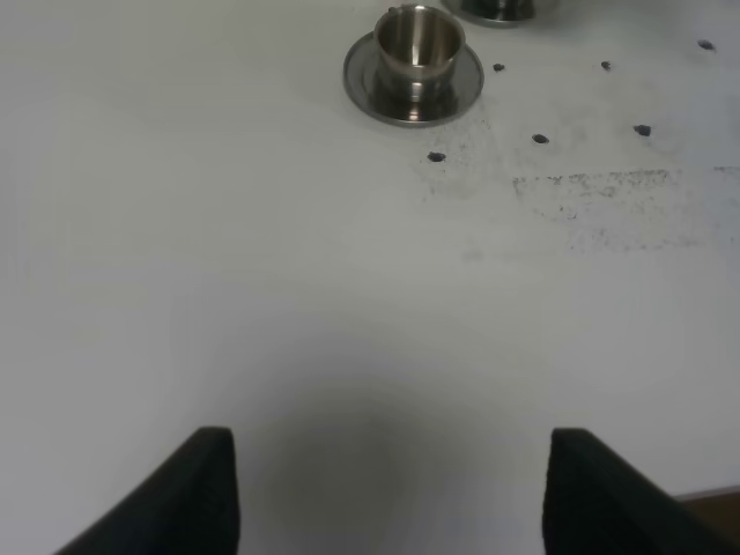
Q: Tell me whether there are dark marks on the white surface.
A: Yes, there are dark marks on the white surface.
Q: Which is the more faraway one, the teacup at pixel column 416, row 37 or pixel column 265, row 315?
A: The teacup at pixel column 416, row 37.
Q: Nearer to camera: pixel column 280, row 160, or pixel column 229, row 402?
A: Pixel column 229, row 402.
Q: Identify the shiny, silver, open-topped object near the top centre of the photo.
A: It is a metal cup.
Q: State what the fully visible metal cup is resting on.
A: The metal cup is resting on a round metal saucer.
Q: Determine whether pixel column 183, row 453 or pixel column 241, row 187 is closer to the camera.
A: Pixel column 183, row 453.
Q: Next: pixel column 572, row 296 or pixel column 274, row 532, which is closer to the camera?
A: Pixel column 274, row 532.
